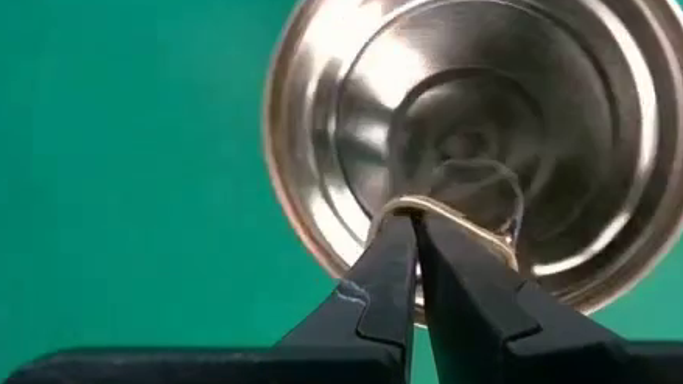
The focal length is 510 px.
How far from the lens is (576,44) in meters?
0.121

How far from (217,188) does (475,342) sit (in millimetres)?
124

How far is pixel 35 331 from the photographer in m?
0.222

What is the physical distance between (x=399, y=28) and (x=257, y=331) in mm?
119

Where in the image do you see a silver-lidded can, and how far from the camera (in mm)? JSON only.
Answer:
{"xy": [349, 66], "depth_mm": 127}

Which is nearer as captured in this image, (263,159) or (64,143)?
(263,159)

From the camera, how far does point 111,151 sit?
183 millimetres

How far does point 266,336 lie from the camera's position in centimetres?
18.6

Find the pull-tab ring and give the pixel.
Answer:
(501, 210)

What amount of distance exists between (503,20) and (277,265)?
10.6cm

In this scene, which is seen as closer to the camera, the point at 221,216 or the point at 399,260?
the point at 399,260

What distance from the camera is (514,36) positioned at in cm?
12.4

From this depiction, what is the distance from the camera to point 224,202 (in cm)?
17.6

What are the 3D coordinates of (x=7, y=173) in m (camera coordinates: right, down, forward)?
(-0.127, -0.007, 0.200)

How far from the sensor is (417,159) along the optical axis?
131 mm

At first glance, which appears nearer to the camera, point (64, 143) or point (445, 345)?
point (445, 345)

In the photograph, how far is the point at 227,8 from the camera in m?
0.153

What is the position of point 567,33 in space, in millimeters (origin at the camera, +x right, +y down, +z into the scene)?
(57, -40, 120)

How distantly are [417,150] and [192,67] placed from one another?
8.0 cm
